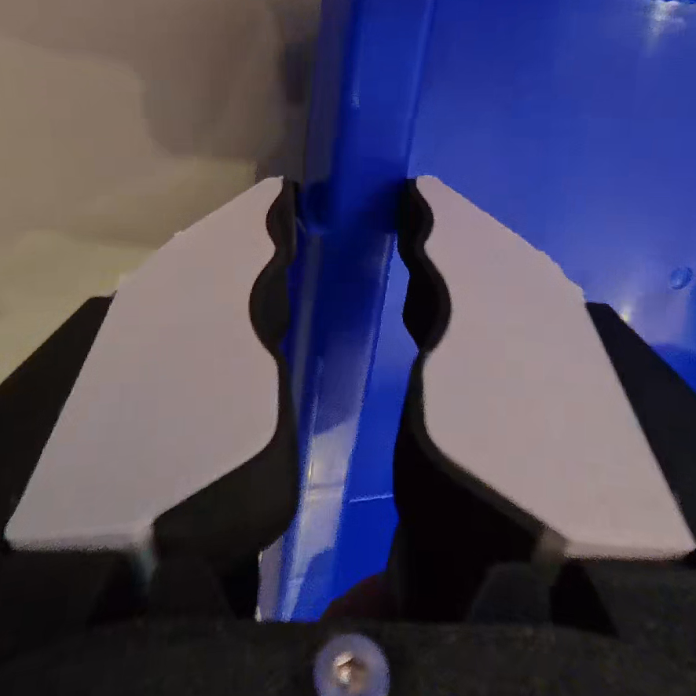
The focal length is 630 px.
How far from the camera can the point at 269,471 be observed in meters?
0.07

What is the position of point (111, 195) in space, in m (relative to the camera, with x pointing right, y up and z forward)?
(-0.061, 0.040, 0.158)

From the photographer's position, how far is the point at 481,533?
72 mm

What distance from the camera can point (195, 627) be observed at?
0.06m

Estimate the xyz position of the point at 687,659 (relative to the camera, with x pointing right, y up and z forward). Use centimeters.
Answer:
(2.9, -2.6, 5.9)

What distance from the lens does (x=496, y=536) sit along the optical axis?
7.1 centimetres

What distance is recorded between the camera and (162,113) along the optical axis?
150 mm

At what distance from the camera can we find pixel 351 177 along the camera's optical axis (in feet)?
0.39

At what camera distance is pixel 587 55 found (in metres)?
0.16

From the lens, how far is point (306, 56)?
5.93 inches

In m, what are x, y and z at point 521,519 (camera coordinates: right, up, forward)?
(0.018, -0.017, 0.068)

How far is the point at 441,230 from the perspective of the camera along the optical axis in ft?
0.35
